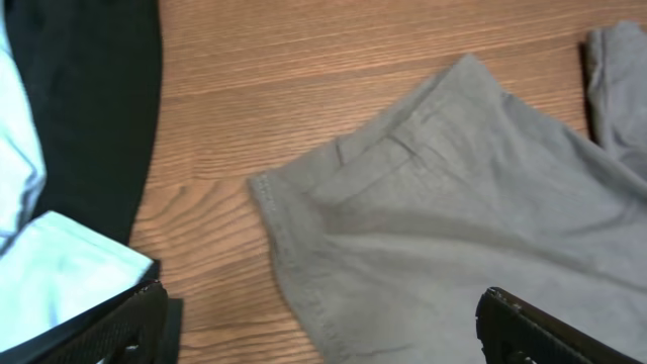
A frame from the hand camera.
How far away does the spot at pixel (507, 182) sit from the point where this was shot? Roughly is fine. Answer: 30 centimetres
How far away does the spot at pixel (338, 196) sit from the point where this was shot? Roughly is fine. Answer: 29 centimetres
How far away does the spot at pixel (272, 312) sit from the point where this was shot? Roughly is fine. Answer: 27 centimetres
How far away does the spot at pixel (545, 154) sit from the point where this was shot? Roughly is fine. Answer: 31 centimetres
